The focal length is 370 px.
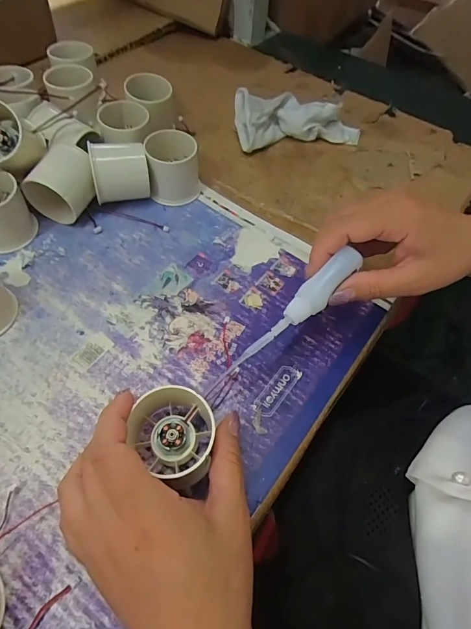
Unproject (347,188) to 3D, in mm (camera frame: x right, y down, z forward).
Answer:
(125, -141, 418)

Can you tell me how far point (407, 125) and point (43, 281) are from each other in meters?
0.487

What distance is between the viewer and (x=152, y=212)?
1.238 ft

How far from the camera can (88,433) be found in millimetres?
258

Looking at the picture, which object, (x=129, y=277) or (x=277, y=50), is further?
(x=277, y=50)

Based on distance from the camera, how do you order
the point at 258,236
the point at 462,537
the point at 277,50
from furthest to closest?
the point at 277,50 > the point at 258,236 > the point at 462,537

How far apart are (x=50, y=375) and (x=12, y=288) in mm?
92

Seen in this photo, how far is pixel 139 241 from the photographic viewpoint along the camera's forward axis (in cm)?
35.5

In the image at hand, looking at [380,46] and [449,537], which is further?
[380,46]

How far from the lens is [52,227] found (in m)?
0.354

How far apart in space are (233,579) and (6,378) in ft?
0.685

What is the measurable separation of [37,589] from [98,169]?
315mm

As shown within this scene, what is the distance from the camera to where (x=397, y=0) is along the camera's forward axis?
6.058ft

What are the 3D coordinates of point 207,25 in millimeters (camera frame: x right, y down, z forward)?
(-46, -472, 610)

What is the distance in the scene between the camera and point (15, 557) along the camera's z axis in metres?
0.218

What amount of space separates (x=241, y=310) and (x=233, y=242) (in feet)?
0.257

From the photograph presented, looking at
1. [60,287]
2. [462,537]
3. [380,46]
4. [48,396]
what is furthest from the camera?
[380,46]

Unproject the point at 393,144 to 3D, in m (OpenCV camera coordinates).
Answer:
(0.200, -0.214, 0.473)

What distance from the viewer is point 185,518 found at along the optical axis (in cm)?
18.0

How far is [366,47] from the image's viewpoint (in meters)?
0.889

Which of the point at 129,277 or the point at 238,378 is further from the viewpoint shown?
the point at 129,277

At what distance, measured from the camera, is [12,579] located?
0.212m

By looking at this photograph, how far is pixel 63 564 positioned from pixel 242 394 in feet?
0.488
